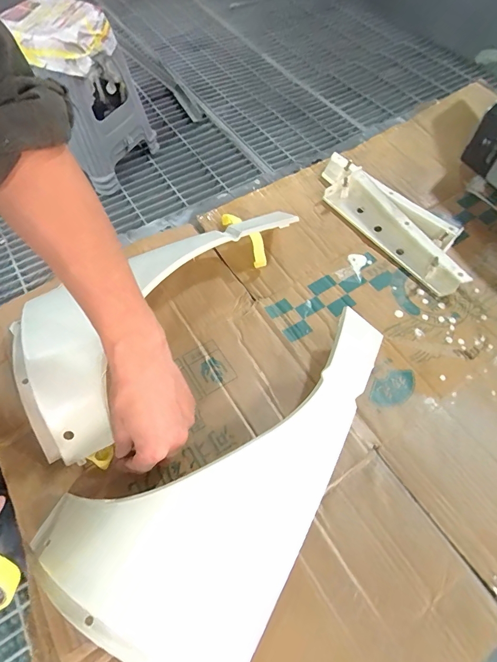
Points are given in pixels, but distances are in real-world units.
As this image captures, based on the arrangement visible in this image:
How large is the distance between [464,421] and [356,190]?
36.9 centimetres

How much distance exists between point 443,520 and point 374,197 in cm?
44.0

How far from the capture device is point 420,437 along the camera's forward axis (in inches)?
16.01

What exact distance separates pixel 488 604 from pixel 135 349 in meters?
0.395

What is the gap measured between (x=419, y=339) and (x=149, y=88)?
2.065 metres

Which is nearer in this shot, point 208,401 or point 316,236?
point 208,401

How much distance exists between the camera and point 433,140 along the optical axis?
646mm

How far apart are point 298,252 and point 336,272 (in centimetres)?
6.4

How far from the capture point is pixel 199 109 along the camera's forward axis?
1.824 meters

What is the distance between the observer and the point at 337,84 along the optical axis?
2.066 metres

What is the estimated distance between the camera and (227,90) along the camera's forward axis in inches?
82.23

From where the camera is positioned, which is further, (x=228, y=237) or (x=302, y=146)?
(x=302, y=146)

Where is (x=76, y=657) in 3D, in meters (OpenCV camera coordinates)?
(-0.153, 0.289, 0.317)

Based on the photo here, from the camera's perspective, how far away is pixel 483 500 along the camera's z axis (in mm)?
373

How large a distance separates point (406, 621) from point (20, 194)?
0.472m

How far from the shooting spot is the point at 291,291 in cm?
50.7

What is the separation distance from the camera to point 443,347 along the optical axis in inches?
18.10

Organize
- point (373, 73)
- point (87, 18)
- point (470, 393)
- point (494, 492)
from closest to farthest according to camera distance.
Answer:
point (494, 492) < point (470, 393) < point (87, 18) < point (373, 73)

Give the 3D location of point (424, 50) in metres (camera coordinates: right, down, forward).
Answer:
(1.077, -1.723, 2.195)

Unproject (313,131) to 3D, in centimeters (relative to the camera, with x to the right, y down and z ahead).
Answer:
(35.5, -108.7, 195.1)

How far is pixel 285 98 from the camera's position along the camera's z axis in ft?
6.376

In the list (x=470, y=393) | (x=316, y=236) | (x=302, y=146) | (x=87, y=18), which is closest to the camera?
(x=470, y=393)
